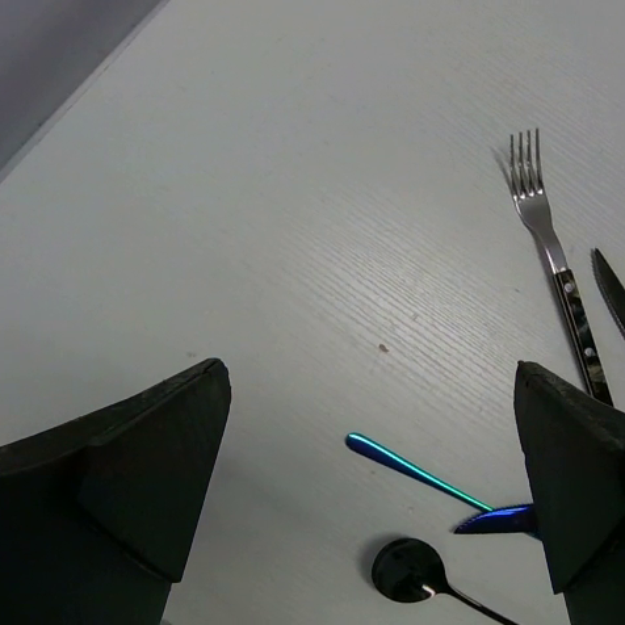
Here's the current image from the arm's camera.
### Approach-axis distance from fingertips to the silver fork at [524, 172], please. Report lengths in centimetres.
Around 22.8 centimetres.

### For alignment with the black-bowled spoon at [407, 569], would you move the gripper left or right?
Right.

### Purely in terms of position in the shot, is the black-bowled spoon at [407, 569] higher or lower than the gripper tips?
Lower.

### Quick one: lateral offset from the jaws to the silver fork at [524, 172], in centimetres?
Right: 10.1 centimetres.

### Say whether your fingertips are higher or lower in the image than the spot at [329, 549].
Higher.

